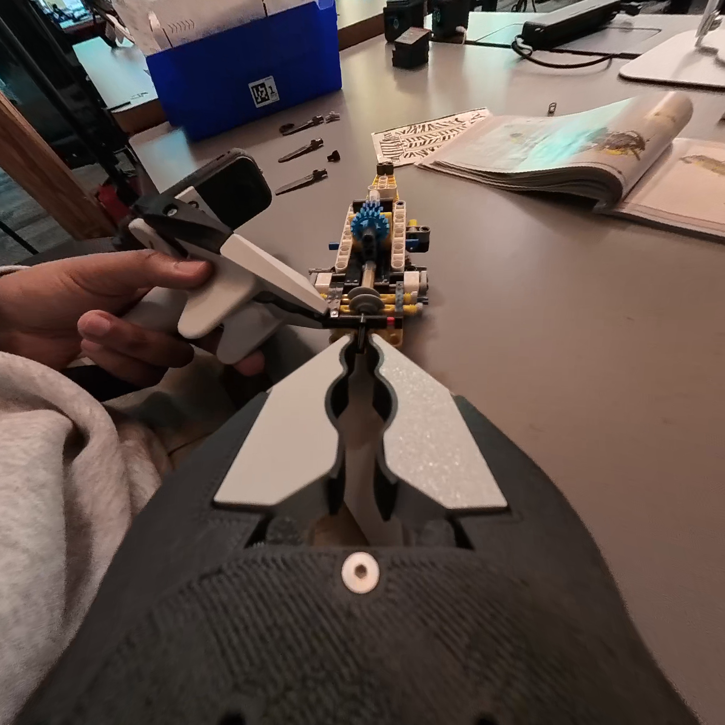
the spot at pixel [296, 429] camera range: 3.2 inches
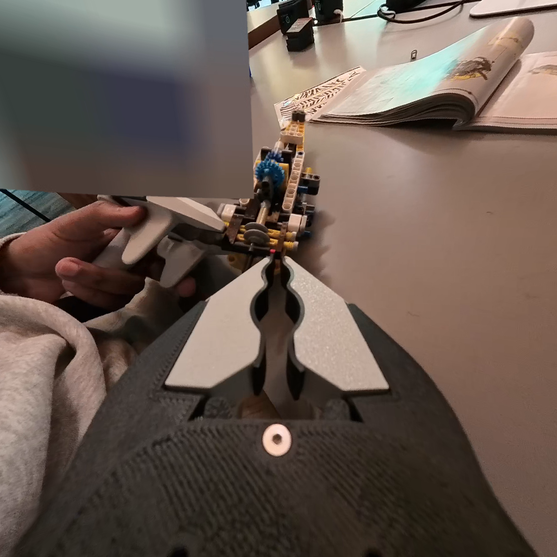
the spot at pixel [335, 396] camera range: 2.5 inches
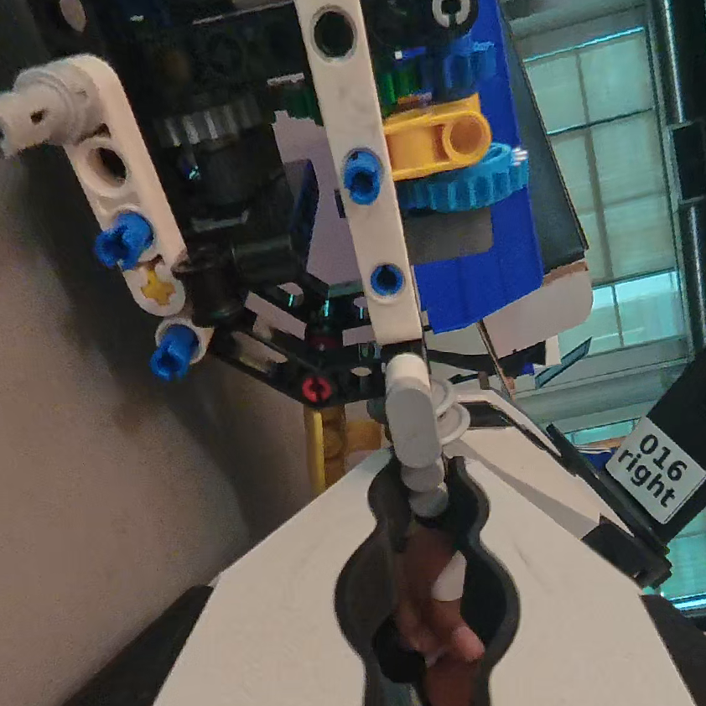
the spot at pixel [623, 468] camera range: 11.3 inches
